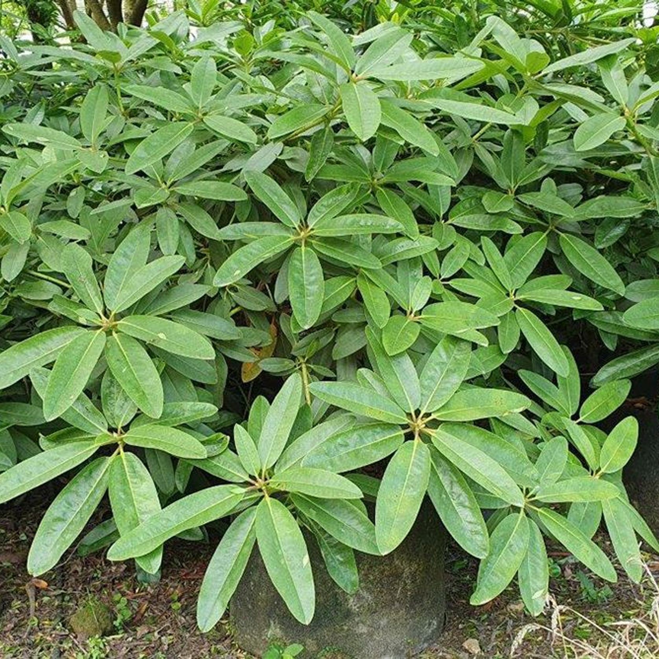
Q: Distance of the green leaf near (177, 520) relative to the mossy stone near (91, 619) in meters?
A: 0.48 meters.
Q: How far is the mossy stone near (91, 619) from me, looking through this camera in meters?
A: 1.53 meters.
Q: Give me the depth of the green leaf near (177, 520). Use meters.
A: 1.13 meters.
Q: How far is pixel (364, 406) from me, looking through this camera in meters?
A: 1.17 meters.
